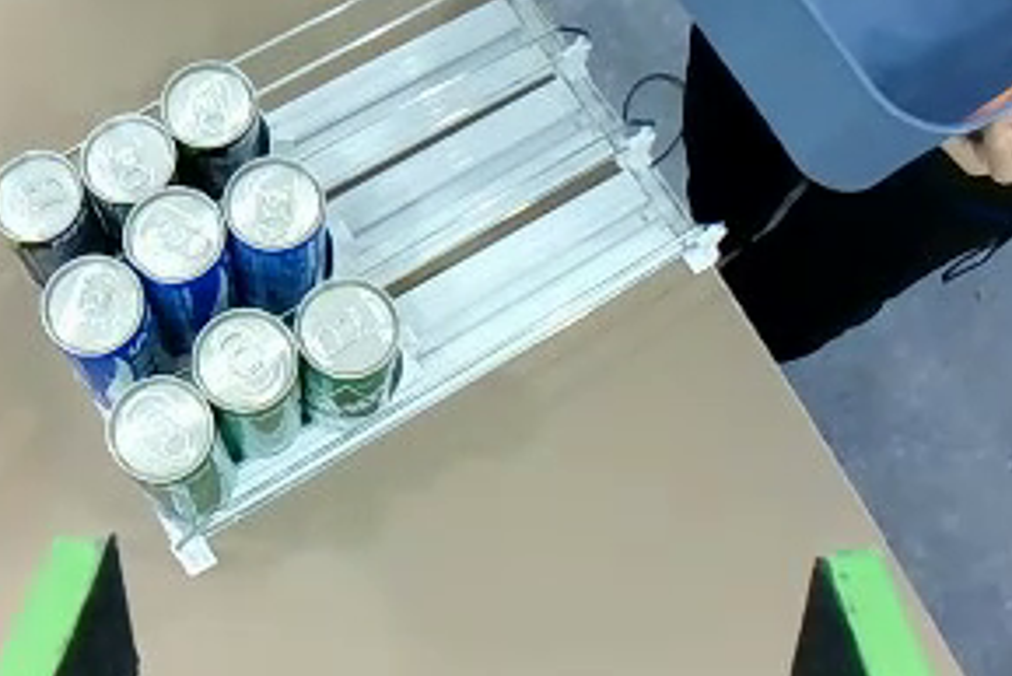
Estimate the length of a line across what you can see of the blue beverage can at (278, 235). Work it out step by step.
Physical span: about 4.9 cm
Edge pixels: (227, 241), (325, 231)
Span in the image = sqrt((325 - 227)^2 + (241 - 231)^2) = 99 px
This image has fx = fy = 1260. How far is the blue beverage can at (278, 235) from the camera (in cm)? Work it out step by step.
Distance from the camera = focal length * physical span / span in the image = 1260 * 4.9 / 99 = 62.4 cm
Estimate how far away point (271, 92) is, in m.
0.807
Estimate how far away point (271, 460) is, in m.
0.716
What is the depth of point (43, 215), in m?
0.635
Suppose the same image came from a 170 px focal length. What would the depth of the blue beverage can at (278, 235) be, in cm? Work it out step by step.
Distance from the camera = focal length * physical span / span in the image = 170 * 4.9 / 99 = 8.4 cm
